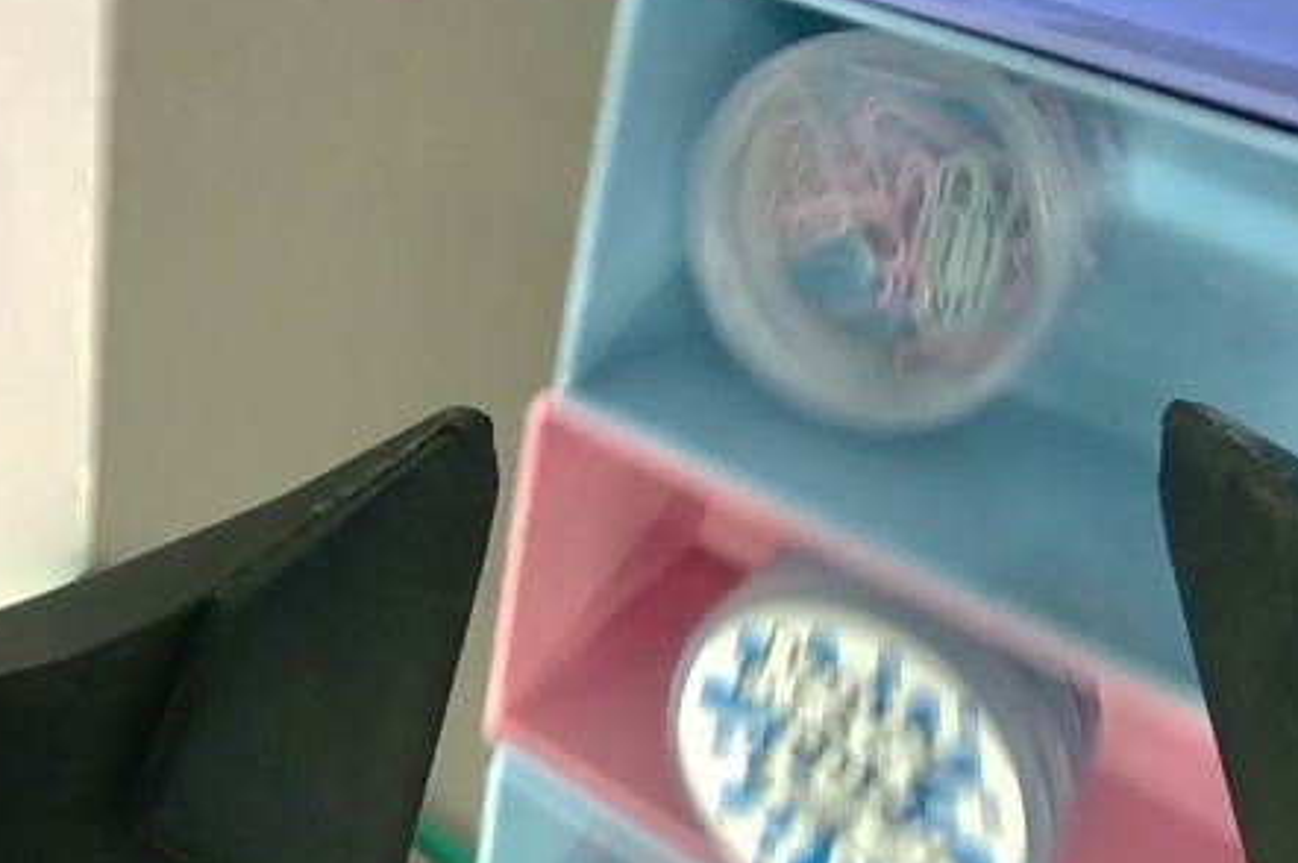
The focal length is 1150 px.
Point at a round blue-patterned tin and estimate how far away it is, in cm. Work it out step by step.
Pixel: (879, 767)
Edges: (677, 687), (1052, 854)
Apparent size = √((1052 - 677)² + (854 - 687)²) = 411 px
True size ≈ 6.2 cm
Distance = focal length · true size / apparent size = 1150 · 6.2 / 411 = 17.3 cm
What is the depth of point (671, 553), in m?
0.252
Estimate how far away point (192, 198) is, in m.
0.328
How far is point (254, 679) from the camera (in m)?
0.089
